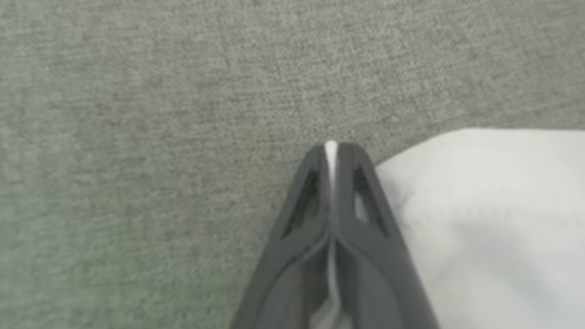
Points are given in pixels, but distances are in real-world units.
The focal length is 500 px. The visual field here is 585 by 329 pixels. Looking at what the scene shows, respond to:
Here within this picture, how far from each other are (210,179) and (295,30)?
0.033 metres

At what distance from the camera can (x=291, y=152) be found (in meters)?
0.086

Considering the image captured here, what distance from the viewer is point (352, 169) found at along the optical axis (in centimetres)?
8.7

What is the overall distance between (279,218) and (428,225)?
0.093ft

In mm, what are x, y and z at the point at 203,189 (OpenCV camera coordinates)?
(-15, 4, 84)

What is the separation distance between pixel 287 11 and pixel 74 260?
0.058 m

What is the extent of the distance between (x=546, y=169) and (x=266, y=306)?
0.059 m

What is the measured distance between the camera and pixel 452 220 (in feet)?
0.294

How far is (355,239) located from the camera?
79 millimetres

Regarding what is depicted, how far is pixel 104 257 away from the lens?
8.1cm

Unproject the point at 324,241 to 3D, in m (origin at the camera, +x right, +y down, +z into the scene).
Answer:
(0.005, 0.013, 0.082)

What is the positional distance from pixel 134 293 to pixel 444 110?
0.204 ft

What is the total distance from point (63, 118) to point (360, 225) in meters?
0.055

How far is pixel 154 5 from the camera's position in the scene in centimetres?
9.5

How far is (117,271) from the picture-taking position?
0.080m

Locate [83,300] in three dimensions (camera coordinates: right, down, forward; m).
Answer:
(-0.032, 0.021, 0.079)

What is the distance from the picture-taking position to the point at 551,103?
9.0cm

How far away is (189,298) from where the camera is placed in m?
0.079
